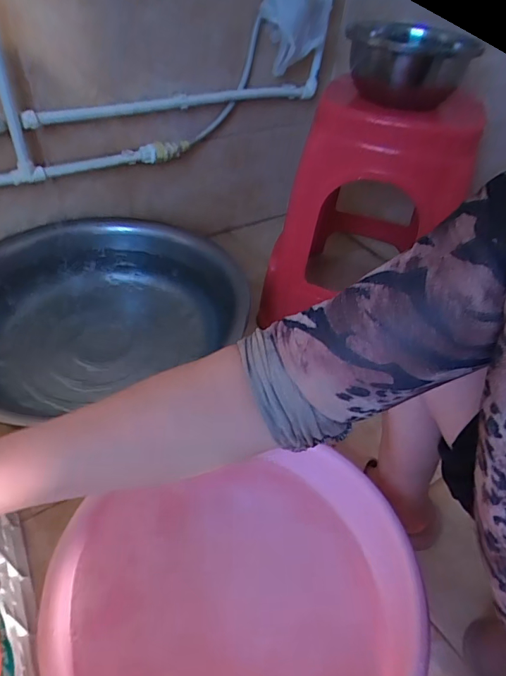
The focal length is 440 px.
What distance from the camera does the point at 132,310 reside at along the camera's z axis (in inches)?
36.75

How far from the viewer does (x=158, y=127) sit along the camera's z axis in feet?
3.60

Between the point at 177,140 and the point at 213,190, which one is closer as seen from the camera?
the point at 177,140

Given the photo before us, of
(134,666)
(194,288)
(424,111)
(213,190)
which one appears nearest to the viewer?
(134,666)

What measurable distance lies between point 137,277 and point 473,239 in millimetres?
895

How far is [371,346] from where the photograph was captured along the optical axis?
0.823 ft

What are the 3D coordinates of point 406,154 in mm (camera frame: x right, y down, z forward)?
(266, -319, 770)

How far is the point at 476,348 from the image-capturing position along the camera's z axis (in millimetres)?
242

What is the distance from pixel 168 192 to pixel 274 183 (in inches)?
14.60

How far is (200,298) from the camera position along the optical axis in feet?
3.25

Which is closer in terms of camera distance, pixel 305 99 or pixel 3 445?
pixel 3 445

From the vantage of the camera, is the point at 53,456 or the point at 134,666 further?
the point at 134,666

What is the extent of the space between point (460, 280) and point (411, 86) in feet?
2.44

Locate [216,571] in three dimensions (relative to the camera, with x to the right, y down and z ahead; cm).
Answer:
(-4.3, 27.9, 52.9)

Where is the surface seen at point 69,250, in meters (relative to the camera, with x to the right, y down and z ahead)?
(-0.419, -0.199, 1.013)

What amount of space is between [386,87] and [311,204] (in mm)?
254

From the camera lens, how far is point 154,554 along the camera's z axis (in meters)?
0.52

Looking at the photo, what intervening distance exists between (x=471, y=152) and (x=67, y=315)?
2.674ft

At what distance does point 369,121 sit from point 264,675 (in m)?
0.81

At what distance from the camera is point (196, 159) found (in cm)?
121.0

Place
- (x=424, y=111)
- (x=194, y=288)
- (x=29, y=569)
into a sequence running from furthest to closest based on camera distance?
(x=194, y=288)
(x=424, y=111)
(x=29, y=569)

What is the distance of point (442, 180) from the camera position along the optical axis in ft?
2.56

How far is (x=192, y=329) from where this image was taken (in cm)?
95.4
